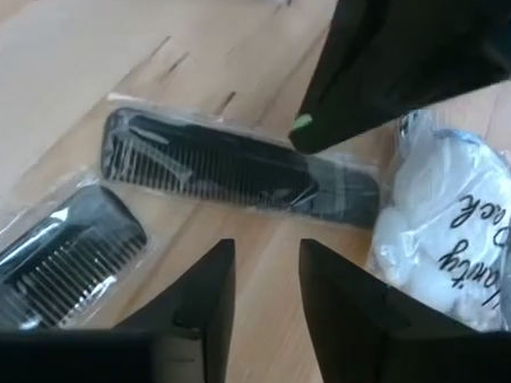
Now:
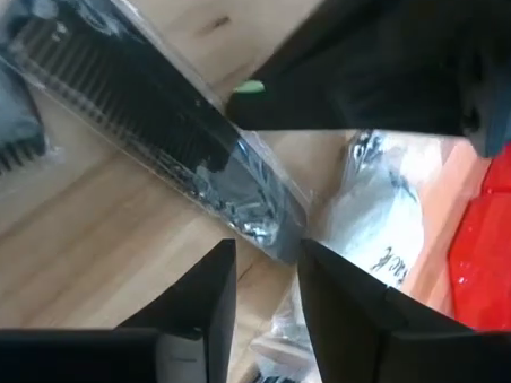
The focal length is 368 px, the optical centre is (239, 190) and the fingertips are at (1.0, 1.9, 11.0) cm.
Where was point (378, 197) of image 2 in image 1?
[427, 152]
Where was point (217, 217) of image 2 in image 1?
[293, 216]
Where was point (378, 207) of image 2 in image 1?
[430, 161]
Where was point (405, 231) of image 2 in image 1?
[477, 175]
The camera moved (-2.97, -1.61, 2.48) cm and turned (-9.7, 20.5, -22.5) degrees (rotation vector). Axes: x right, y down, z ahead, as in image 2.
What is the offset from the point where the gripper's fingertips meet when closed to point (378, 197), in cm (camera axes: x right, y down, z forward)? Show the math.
Match in image 1: (427, 152)
Lens distortion: small
Corrected for the turn = (427, 152) rotated by (9.7, -20.5, 22.5) degrees = (297, 141)
Disparity in x = 297 - 378 = -81 px
Pixels from centre = 297 - 239 = 58 px
Depth = (focal length * move right - pixels from centre * move ahead) / disparity = (368 * (-2.97) - 58 * 2.48) / (-81) = (-1092.96 - 143.84) / (-81) = -1236.8 / (-81) = 15.3 cm
Right of the camera = (x - centre x) * depth / focal length = (378 - 239) * 15.3 / 368 = 5.8 cm
Down from the camera = (y - centre y) * depth / focal length = (197 - 190) * 15.3 / 368 = 0.3 cm
Offset = (right, down, depth) - fingertips = (5.8, 0.3, 15.3) - (1.0, 1.9, 11.0) = (4.8, -1.6, 4.3) cm
If I closed now, would that point be between the fingertips? no
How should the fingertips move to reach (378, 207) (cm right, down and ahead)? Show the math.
Match in image 1: (430, 161)
Lens distortion: small
Corrected for the turn = (430, 161) rotated by (9.7, -20.5, 22.5) degrees = (296, 149)
Disparity in x = 296 - 378 = -82 px
Pixels from centre = 296 - 239 = 57 px
Depth = (focal length * move right - pixels from centre * move ahead) / disparity = (368 * (-2.97) - 57 * 2.48) / (-82) = (-1092.96 - 141.36) / (-82) = -1234.32 / (-82) = 15.1 cm
Right of the camera = (x - centre x) * depth / focal length = (378 - 239) * 15.1 / 368 = 5.7 cm
Down from the camera = (y - centre y) * depth / focal length = (207 - 190) * 15.1 / 368 = 0.7 cm
Offset = (right, down, depth) - fingertips = (5.7, 0.7, 15.1) - (1.0, 1.9, 11.0) = (4.7, -1.2, 4.1) cm
If I closed now, would that point be between the fingertips? no
